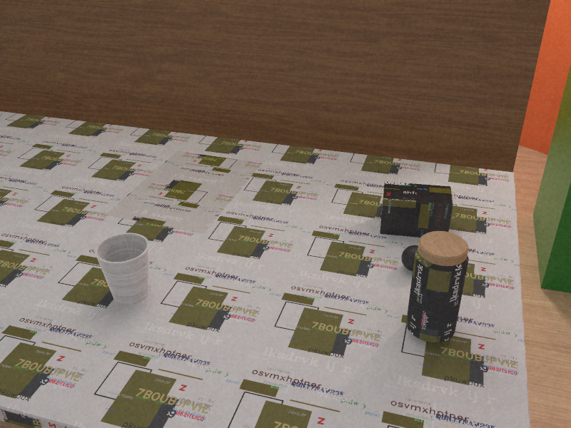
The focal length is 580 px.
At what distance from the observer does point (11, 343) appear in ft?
2.717

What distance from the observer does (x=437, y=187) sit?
1.049 metres

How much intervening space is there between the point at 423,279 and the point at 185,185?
61.5 centimetres

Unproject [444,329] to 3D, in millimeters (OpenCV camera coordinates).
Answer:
(219, 160, 801)

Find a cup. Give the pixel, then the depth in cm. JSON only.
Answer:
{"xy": [127, 273], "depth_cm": 85.5}

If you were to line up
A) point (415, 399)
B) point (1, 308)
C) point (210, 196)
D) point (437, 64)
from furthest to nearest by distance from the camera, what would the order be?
point (437, 64)
point (210, 196)
point (1, 308)
point (415, 399)

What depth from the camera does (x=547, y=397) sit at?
1.808 metres

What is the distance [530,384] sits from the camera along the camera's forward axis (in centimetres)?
185.2

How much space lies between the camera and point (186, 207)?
114.2 cm

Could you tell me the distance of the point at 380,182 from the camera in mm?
1217

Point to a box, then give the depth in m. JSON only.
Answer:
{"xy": [415, 209], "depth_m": 1.014}

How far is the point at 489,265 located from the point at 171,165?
0.705 metres

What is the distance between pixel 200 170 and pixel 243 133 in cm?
28.7

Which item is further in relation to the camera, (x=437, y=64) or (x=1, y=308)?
(x=437, y=64)

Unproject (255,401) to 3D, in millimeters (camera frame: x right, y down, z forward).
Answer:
(-37, 237, 736)

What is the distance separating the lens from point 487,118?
1.321 m

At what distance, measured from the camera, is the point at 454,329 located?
0.817 m

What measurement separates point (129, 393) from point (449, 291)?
1.430 ft

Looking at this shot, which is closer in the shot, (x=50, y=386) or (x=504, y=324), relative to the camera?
(x=50, y=386)

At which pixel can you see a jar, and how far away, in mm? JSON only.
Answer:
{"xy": [437, 286], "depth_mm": 761}
